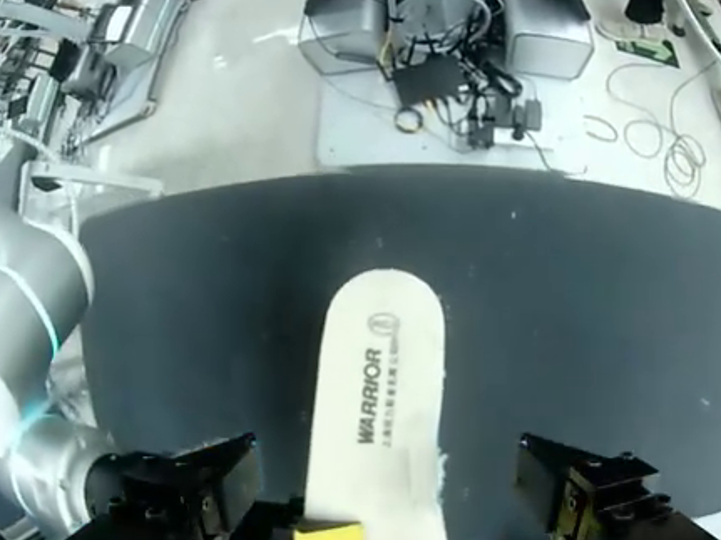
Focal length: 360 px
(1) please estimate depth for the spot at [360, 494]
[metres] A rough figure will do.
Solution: 0.16
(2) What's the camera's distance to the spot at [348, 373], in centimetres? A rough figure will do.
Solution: 18
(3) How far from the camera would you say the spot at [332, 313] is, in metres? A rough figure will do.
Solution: 0.19
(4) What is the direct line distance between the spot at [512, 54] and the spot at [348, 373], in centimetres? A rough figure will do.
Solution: 97
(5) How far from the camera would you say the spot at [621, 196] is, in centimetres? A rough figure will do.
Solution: 26
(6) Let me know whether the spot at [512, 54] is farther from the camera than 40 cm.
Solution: Yep.
